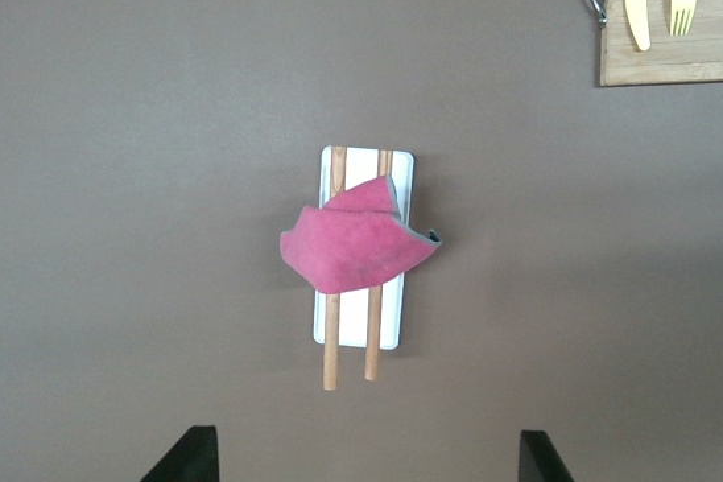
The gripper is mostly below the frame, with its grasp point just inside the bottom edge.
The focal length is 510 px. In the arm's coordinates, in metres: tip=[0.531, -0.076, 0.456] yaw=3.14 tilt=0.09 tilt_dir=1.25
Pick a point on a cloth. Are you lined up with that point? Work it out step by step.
Cloth: at (352, 250)
Going straight down, the gripper lands at: (402, 268)
Offset right in the image ~ -0.044 m
Offset up in the image ~ 0.022 m
Image right, in the arm's axes = (cos(yaw), sin(yaw)) = (cos(3.14), sin(3.14)) = (-1.000, 0.002)
Image up, in the arm's axes = (-sin(yaw), cos(yaw)) = (-0.002, -1.000)
Move = offset right * image right + offset up * image up = -0.044 * (-1.000, 0.002) + 0.022 * (-0.002, -1.000) = (0.044, -0.022) m
New position = tip + move = (0.531, -0.076) + (0.044, -0.022) = (0.575, -0.098) m
Length of the move = sqrt(0.044**2 + (-0.022)**2) = 0.049 m
Lined up (within 0.02 m)? 0.049 >= 0.02, so no
